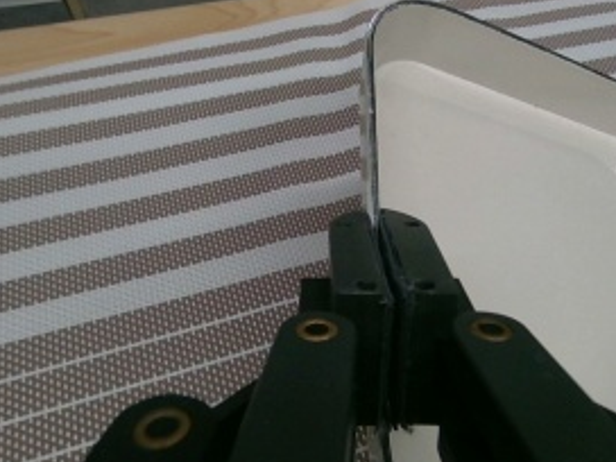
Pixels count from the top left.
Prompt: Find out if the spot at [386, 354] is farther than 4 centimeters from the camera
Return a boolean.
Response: true

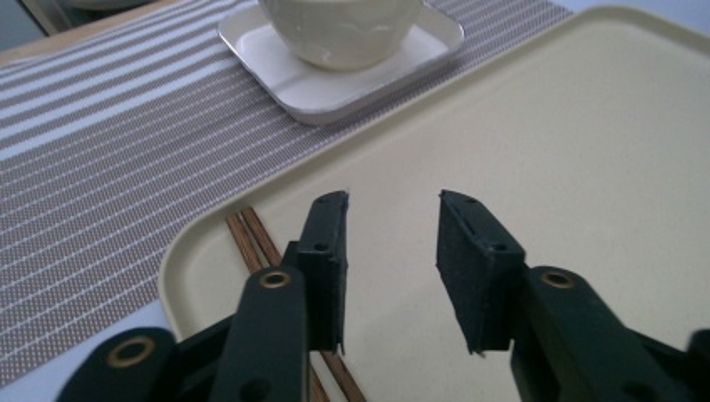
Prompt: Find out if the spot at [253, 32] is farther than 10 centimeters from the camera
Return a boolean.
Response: true

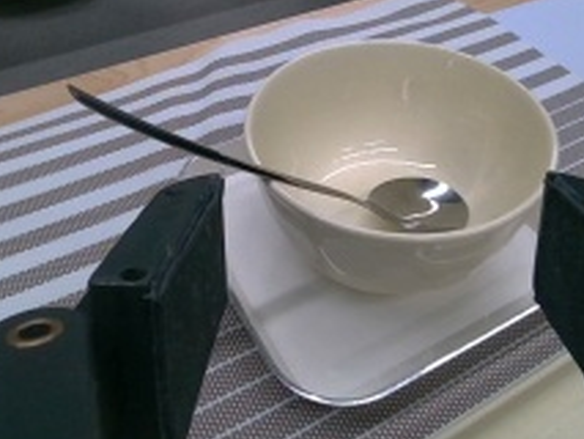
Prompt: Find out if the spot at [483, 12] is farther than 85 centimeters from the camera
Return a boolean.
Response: false

